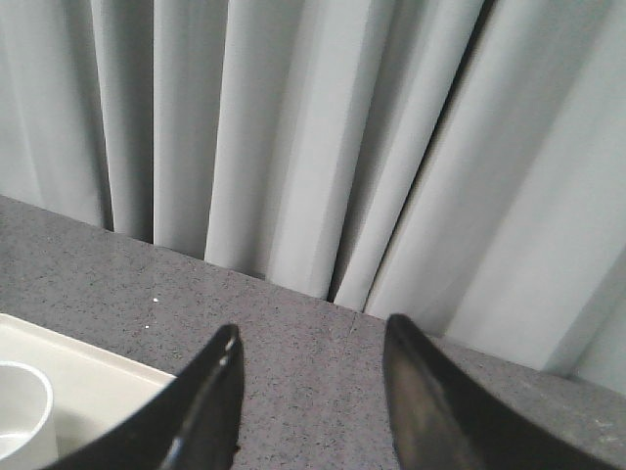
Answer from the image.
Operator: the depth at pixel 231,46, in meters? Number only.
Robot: 0.520
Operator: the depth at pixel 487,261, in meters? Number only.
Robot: 0.614
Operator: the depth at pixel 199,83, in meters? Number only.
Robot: 0.601
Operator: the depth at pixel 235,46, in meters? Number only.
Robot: 0.521
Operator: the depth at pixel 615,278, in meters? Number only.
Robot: 0.544
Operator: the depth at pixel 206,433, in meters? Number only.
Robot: 0.079
